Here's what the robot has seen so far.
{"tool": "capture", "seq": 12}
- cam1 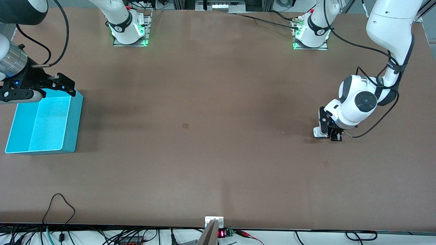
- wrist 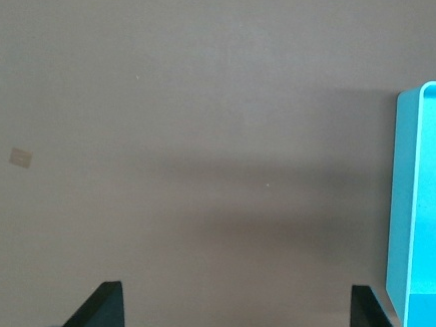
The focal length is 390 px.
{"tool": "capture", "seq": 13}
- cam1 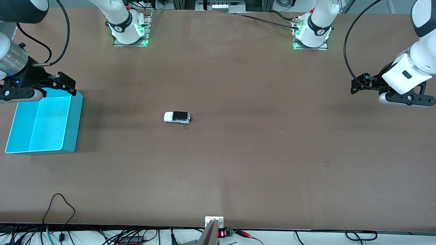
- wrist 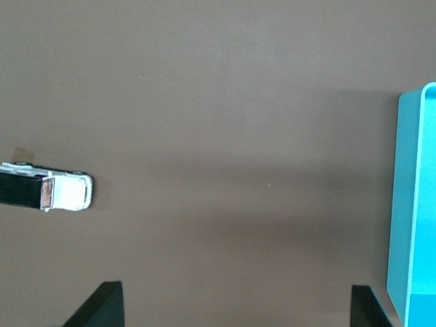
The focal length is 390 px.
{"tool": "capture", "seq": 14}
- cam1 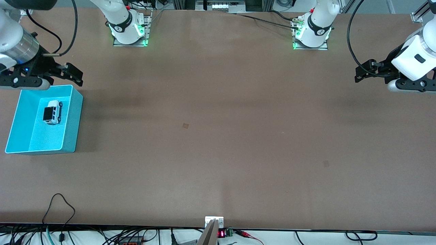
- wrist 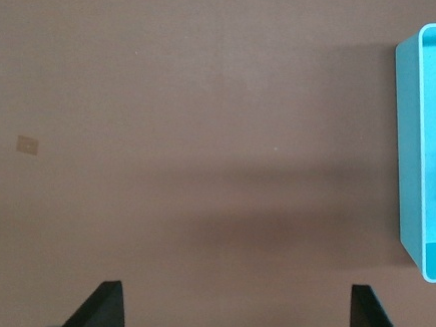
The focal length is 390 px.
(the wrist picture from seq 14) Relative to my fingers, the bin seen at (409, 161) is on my right.
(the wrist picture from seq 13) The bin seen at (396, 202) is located 0.423 m from the end effector's fingertips.
